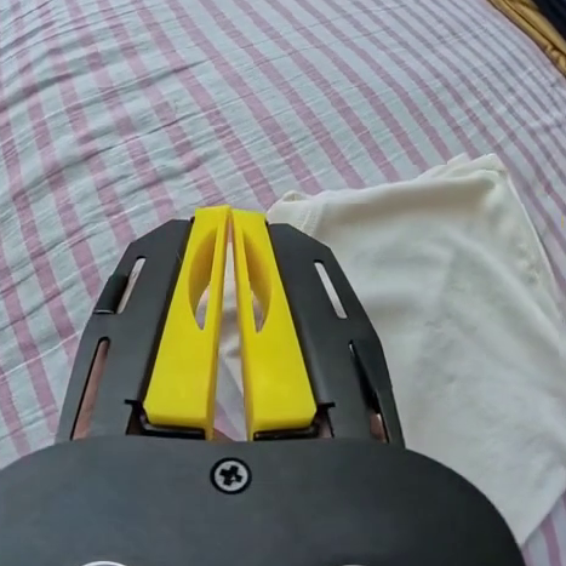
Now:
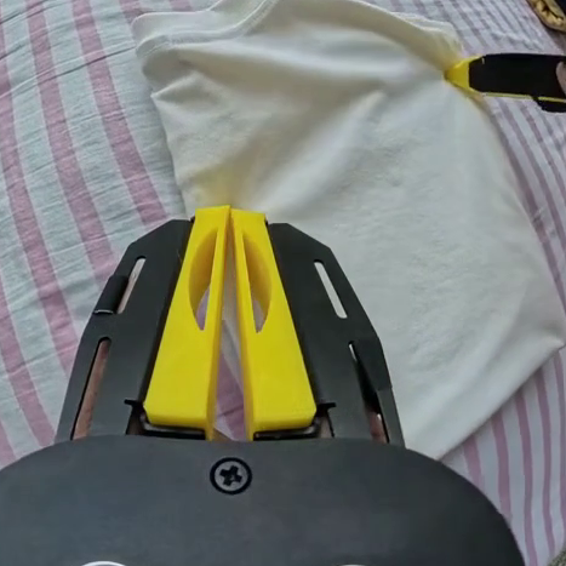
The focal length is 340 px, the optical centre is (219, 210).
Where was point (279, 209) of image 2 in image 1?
hidden
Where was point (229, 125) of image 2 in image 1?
hidden
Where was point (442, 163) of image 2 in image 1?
[493, 339]
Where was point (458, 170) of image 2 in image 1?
[508, 340]
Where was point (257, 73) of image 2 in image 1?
hidden
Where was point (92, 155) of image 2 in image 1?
hidden
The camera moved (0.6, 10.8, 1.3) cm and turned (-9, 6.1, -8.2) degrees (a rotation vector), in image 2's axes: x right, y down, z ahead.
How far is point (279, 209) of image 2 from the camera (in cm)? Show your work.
Match in image 1: hidden, so can't triangulate
Depth by eye ≈ 17.5 cm
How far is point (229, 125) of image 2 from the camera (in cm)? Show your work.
Match in image 1: hidden, so can't triangulate
Depth by eye ≈ 17.7 cm
